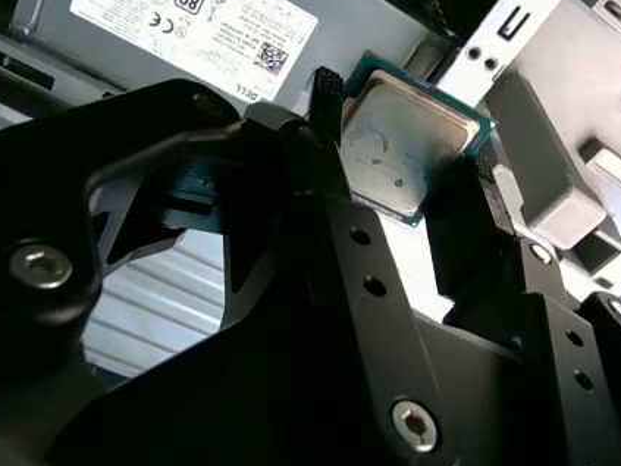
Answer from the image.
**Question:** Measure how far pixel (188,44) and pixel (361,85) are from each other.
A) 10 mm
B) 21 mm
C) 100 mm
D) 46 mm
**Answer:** C)

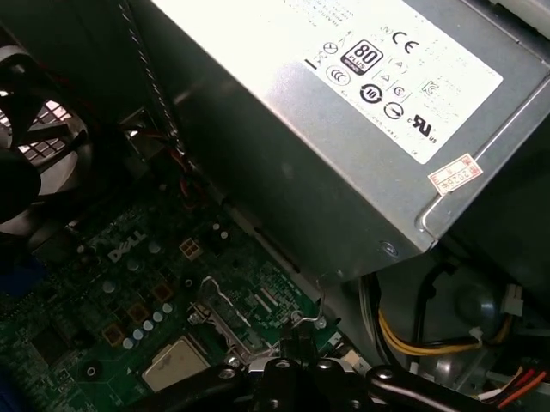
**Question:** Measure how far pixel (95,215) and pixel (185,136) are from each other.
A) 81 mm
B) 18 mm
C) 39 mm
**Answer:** A)

